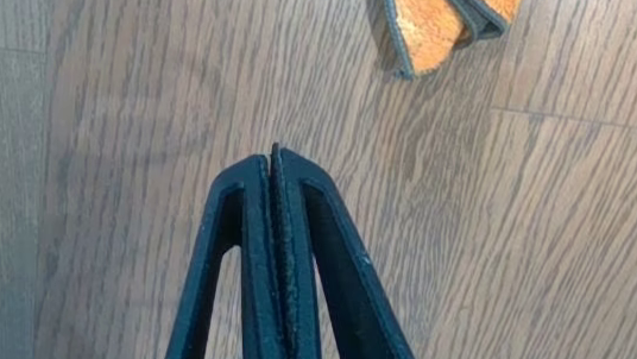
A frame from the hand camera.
Depth to the spot at (134, 155), please. I need it in inches. Digits only.
17.2
what's the real distance the spot at (616, 90) to the spot at (629, 132)
I need it in inches. Digits only.
1.0
Tell me the distance from the viewpoint to the spot at (510, 37). I need it in inches. Digits only.
17.2
How far away from the viewer does the spot at (616, 90) sit, in inches? Digits only.
17.9
How far would I have to move to get from the spot at (550, 161) to the spot at (510, 37) in a straight line, in inches? Digits only.
3.0
